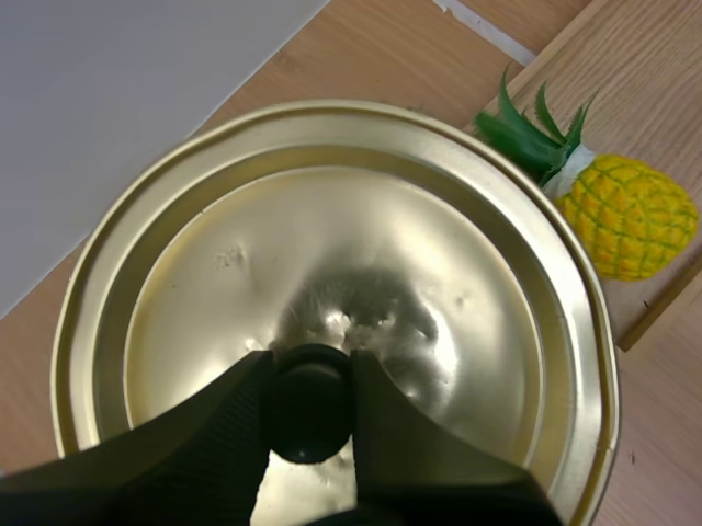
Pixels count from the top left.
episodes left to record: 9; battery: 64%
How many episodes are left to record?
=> There are 9 episodes left to record.
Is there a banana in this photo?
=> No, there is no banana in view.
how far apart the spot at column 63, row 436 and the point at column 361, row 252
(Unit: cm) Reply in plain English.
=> It comes to 11.1 centimetres.
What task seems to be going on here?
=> The gripper seems to be reaching for or handling the round gold-coloured metal object, though the exact goal isn't clear.
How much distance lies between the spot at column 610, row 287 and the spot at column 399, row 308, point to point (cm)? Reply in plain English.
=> I get 17.5 centimetres.
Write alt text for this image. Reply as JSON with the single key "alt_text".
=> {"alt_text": "A dark gripper over a shiny, dented gold-coloured round metal object, with a yellow toy pineapple beside it on a wooden surface."}
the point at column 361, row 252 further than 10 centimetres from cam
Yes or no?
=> yes
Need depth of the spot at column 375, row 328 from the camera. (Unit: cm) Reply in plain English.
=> 13.9 centimetres.
